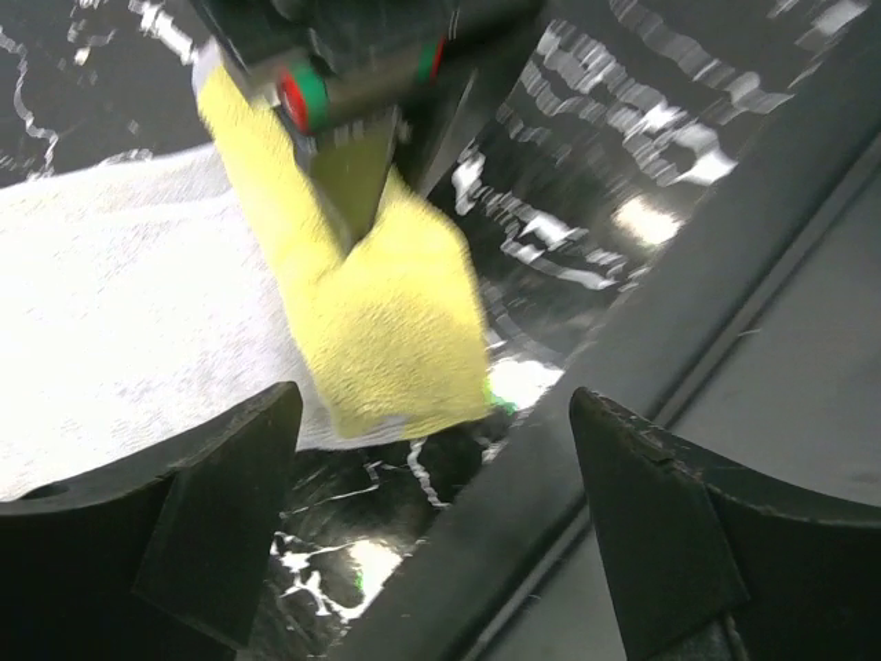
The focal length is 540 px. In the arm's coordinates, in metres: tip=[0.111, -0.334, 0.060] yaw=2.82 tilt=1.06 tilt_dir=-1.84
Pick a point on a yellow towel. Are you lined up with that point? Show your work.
Yellow towel: at (387, 317)
Going straight down, the gripper lands at: (441, 408)
Error right in the picture ≈ -0.015 m
Error up in the picture ≈ 0.026 m
Picture right, in the arm's axes = (cos(yaw), sin(yaw)) = (cos(2.82), sin(2.82)) = (-0.949, 0.316)
Picture up, in the arm's axes = (-sin(yaw), cos(yaw)) = (-0.316, -0.949)
Move = error right × picture right + error up × picture up = -0.015 × (-0.949, 0.316) + 0.026 × (-0.316, -0.949) = (0.006, -0.029) m
New position = tip + move = (0.111, -0.334) + (0.006, -0.029) = (0.117, -0.363) m
Length of the move = √(0.006² + (-0.029)²) = 0.030 m
Lined up (within 0.02 m)? 0.030 ≥ 0.02, so no
